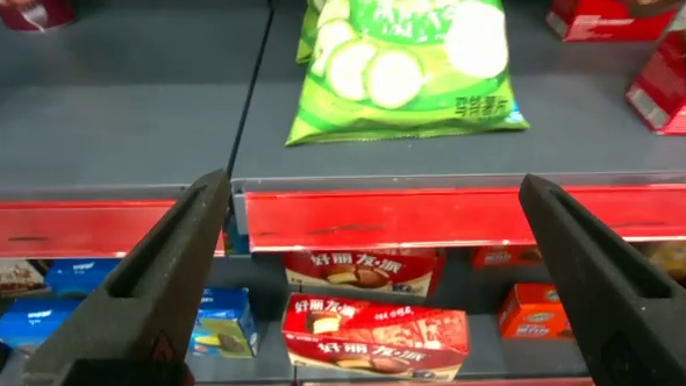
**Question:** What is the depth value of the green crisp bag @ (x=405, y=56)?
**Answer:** 22.9cm.

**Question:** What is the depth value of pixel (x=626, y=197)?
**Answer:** 24.4cm.

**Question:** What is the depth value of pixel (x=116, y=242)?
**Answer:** 24.9cm.

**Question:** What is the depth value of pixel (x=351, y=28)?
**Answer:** 22.7cm.

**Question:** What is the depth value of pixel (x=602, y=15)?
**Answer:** 33.9cm.

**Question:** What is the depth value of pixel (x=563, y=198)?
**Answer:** 10.4cm.

